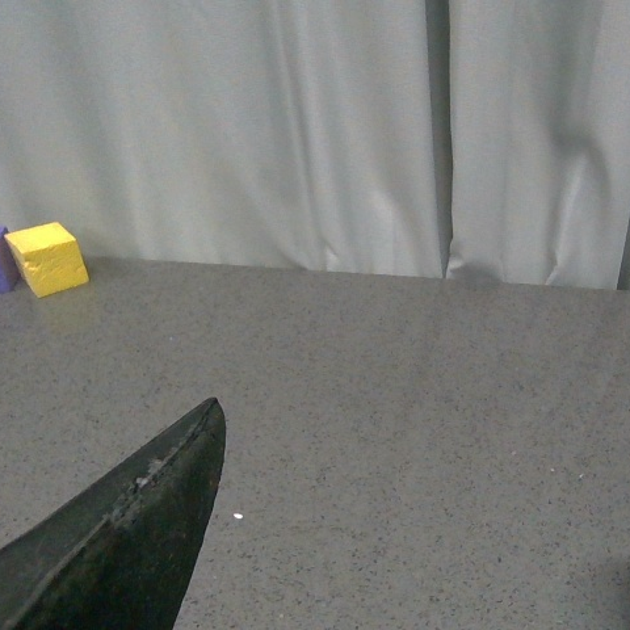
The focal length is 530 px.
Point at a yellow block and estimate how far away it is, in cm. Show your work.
Pixel: (46, 252)
Opposite edges: (36, 226), (58, 290)
Apparent span = √((58 - 36)² + (290 - 226)²) = 68 px
Actual span ≈ 8.0 cm
Distance from the camera = focal length · actual span / apparent span = 530 · 8.0 / 68 = 62.4 cm
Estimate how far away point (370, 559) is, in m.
0.353
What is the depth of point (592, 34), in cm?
53.7
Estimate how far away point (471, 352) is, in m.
0.565
